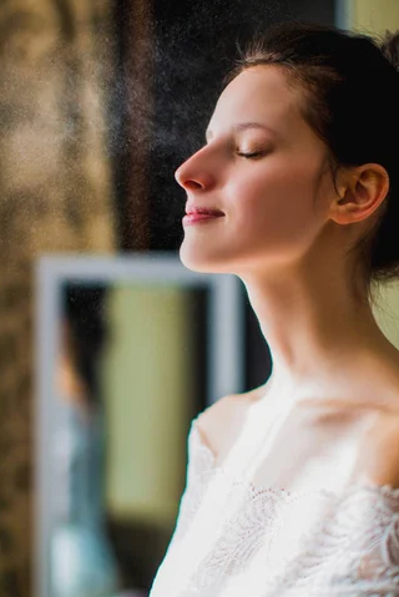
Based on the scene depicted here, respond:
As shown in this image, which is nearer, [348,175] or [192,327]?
[348,175]

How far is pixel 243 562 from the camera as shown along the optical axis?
0.75 m

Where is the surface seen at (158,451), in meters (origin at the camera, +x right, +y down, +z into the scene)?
(-0.07, 0.26, 1.37)

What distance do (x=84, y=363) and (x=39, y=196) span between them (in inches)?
13.8

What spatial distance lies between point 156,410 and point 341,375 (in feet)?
2.20

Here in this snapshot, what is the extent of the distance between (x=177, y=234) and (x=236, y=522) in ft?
1.00

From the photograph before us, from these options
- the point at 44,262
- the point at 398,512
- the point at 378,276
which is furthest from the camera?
the point at 44,262

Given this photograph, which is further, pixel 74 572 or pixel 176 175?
pixel 74 572

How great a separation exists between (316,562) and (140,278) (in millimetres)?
682

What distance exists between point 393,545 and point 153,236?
1.43 ft

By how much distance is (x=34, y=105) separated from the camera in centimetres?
106

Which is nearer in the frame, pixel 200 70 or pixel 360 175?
pixel 360 175

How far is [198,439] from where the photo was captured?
3.08 feet

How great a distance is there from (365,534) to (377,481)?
4cm

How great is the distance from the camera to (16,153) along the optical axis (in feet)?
3.60

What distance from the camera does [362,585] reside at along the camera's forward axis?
66 centimetres

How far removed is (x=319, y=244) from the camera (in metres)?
0.75

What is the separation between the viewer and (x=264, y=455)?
2.67 feet

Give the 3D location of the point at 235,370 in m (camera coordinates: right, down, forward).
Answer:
(0.05, 0.10, 1.19)

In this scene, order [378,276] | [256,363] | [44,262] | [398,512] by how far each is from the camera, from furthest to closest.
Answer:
[44,262] → [256,363] → [378,276] → [398,512]

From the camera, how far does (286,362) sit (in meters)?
0.81

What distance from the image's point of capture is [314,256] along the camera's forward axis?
0.76 meters

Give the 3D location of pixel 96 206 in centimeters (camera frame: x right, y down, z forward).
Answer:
(-15, -13, 115)
